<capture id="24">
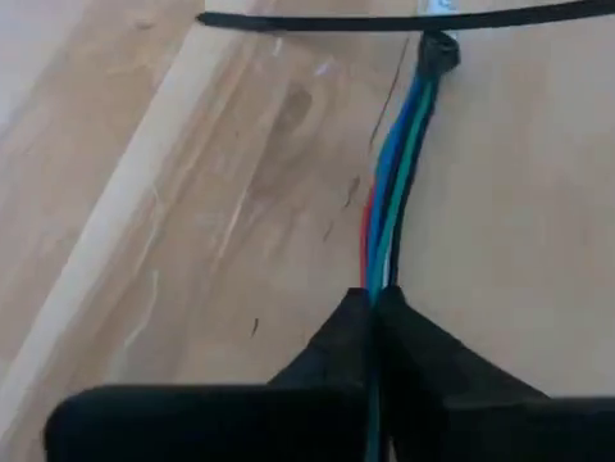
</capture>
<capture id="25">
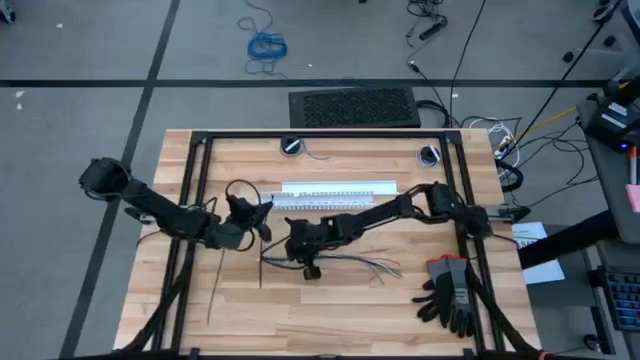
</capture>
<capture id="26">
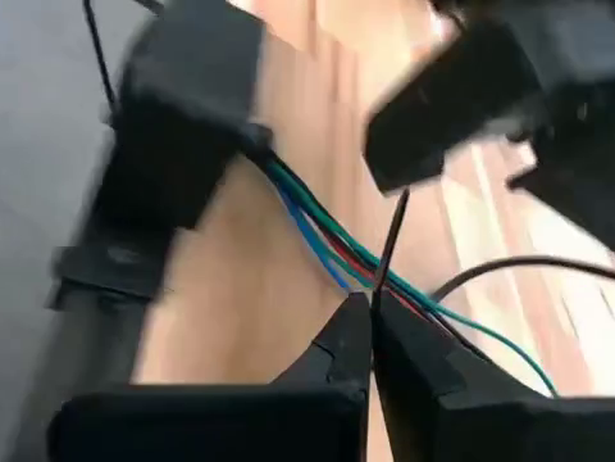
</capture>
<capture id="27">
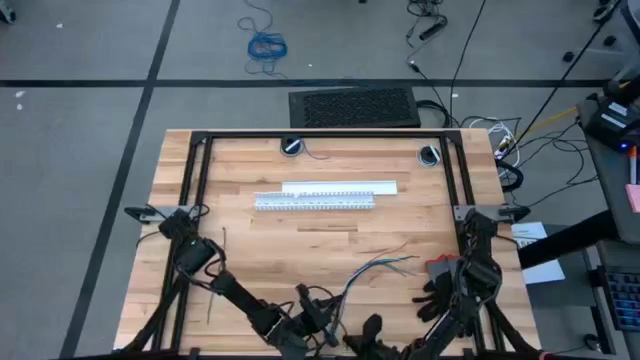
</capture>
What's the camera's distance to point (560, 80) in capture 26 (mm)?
71 mm

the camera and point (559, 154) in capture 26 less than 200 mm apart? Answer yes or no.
Yes

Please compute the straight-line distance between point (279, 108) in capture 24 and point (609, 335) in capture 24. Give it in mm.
98 mm

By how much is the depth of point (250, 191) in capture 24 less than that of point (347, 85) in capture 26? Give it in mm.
125 mm

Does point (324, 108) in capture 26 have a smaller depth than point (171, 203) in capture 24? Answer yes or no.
No

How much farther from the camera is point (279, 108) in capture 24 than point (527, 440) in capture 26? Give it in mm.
78 mm

